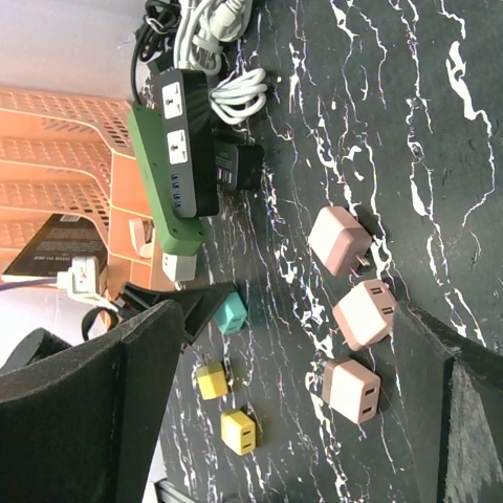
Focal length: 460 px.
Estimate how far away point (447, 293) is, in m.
0.318
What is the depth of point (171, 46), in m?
0.620
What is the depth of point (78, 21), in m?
0.636
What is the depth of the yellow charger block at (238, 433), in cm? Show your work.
True size ~ 5.2 cm
Edge pixels: (238, 410), (238, 454)
Apparent size = 454 - 410 = 44 px
Distance = focal length * true size / apparent size = 460 * 5.2 / 44 = 54.4 cm
